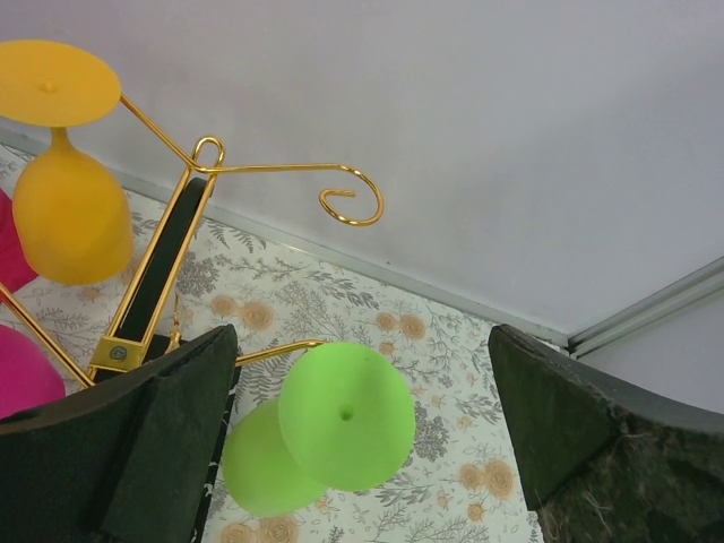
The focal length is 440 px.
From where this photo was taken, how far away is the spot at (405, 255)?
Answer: Roughly 642 mm
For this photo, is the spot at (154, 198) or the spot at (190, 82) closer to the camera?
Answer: The spot at (190, 82)
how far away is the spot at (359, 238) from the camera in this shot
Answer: Roughly 626 mm
